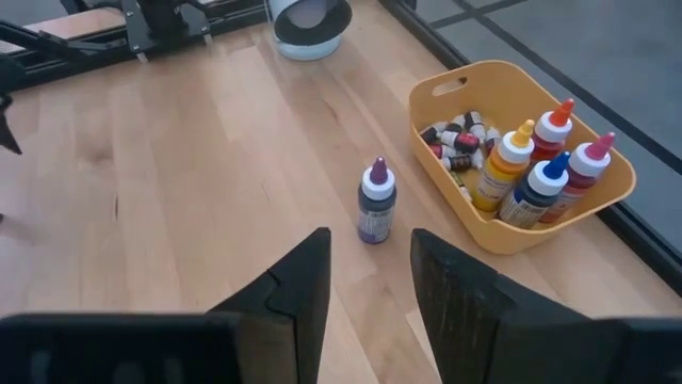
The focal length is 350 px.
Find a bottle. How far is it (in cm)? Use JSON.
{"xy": [375, 201], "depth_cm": 30.0}
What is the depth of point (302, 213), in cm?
38.8
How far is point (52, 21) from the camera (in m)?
0.623
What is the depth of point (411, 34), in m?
0.568
